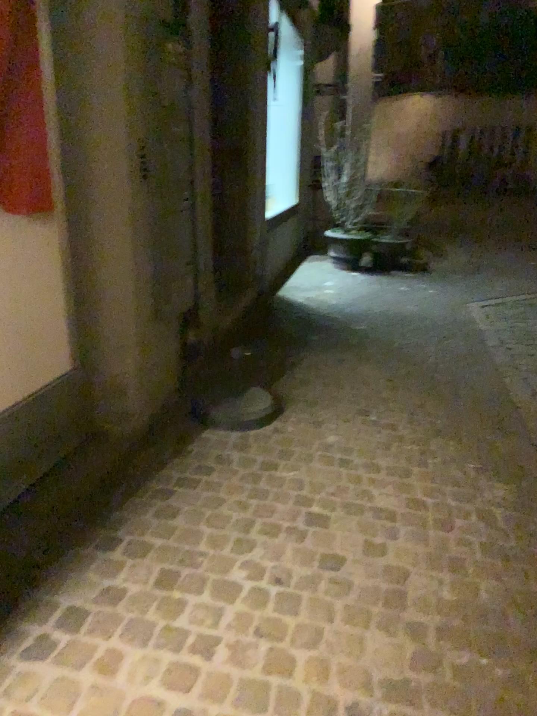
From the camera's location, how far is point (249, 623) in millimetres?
1716

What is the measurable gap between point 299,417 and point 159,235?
1141 millimetres

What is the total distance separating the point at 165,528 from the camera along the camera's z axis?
212 centimetres

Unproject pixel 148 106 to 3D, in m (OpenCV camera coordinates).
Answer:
(-0.50, -1.02, 2.48)

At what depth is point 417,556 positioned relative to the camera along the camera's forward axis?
6.73 feet

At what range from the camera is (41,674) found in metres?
1.52

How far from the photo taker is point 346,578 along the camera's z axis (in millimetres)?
1921

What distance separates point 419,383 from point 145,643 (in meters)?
2.42

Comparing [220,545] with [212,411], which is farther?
[212,411]

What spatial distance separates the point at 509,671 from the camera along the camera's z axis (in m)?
1.60

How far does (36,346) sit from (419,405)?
202 cm

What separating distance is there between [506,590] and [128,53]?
91.7 inches

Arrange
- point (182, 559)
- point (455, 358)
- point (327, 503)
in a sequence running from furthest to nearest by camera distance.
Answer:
point (455, 358) → point (327, 503) → point (182, 559)

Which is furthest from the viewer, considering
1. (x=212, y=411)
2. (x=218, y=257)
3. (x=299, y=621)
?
(x=218, y=257)

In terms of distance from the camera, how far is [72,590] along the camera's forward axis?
1.81 meters

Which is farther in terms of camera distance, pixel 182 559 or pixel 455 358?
pixel 455 358

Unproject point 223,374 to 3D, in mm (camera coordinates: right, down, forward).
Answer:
(-255, 144, 3457)

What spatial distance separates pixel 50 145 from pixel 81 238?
1.28 feet

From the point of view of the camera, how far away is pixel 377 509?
2.30 m

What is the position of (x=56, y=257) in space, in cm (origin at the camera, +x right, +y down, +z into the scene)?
(-94, -41, 262)

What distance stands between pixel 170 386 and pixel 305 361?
3.62ft

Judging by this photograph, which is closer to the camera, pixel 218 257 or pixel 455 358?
pixel 455 358

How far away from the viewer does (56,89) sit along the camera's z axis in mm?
2330
